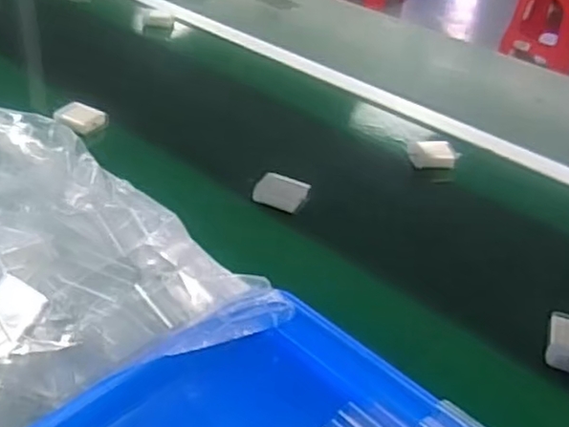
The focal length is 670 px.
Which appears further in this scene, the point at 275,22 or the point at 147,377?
the point at 275,22

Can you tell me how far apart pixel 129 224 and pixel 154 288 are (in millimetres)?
61

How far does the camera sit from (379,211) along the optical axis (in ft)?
2.627

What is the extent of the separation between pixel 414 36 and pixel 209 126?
0.413m

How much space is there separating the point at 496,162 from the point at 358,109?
0.216 metres

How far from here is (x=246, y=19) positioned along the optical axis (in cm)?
126.1

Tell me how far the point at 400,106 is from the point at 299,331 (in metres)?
0.500

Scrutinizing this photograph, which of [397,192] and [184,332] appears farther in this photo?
[397,192]

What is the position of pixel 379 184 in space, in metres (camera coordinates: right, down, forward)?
(0.116, -0.035, 0.820)

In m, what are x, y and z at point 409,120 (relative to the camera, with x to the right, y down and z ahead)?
(0.166, -0.124, 0.890)

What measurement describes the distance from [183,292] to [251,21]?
33.39 inches

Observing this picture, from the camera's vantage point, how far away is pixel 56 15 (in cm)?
147.4

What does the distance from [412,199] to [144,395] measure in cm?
42.5

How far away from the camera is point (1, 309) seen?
443 millimetres

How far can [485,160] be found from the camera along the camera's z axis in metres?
0.803

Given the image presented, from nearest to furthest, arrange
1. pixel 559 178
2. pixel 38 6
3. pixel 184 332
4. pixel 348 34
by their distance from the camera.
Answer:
1. pixel 184 332
2. pixel 559 178
3. pixel 348 34
4. pixel 38 6

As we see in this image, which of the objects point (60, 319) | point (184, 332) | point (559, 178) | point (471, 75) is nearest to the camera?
point (60, 319)

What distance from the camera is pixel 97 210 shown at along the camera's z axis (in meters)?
0.532

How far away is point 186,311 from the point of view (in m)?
0.518

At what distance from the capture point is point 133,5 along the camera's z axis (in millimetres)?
1228

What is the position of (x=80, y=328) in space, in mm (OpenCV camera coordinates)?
(-137, 77, 454)

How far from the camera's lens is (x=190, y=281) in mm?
536

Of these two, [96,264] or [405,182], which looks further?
[405,182]
